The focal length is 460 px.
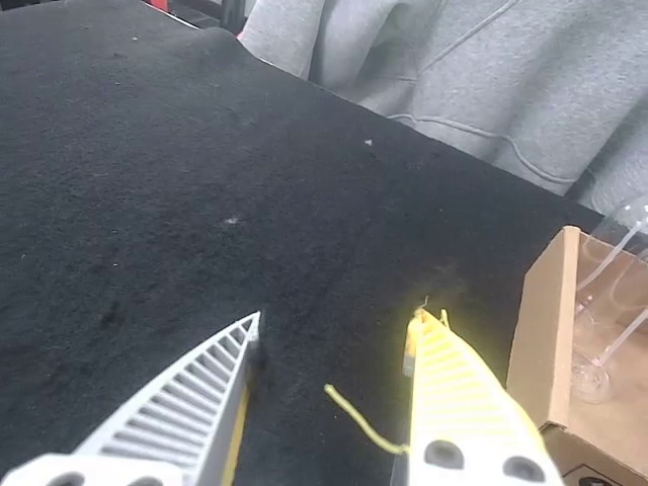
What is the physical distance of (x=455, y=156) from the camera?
1.342 ft

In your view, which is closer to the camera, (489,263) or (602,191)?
(489,263)

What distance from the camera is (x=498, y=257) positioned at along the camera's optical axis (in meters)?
0.323

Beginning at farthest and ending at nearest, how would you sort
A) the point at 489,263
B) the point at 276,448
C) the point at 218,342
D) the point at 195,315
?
the point at 489,263 → the point at 195,315 → the point at 276,448 → the point at 218,342

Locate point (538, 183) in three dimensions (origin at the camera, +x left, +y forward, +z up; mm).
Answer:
(-261, 536, 62)

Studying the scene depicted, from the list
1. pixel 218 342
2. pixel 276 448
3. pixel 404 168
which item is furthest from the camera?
pixel 404 168

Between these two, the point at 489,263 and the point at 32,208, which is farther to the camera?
the point at 489,263

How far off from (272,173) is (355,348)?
14.7cm

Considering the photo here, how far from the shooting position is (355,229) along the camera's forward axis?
1.017 ft

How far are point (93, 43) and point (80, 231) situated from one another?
0.760 ft

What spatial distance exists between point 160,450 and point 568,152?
0.546 m

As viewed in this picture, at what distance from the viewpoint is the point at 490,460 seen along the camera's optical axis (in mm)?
75

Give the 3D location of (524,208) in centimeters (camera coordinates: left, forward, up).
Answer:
(-17.3, 37.6, 2.4)

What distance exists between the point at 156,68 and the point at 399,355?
31.6 cm

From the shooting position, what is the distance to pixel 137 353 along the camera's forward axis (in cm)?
21.3

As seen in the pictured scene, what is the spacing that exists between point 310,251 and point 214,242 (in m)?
0.059

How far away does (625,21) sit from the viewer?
43.8cm

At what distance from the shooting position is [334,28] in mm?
560

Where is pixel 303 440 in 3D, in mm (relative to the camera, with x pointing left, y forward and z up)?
(4, 203, -90)

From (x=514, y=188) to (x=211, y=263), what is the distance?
271mm

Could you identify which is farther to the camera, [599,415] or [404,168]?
[404,168]

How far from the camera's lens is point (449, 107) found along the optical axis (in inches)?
21.48

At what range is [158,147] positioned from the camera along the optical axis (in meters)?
0.323
